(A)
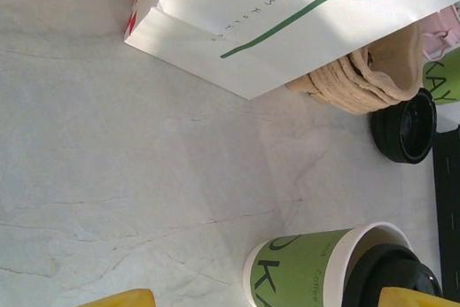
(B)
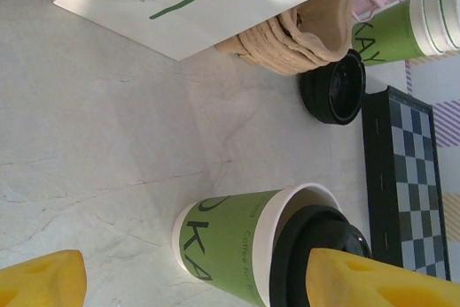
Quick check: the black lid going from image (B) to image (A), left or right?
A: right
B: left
A: right
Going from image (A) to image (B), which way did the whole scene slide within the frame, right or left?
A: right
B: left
B: left
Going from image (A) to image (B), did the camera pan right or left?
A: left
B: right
B: right
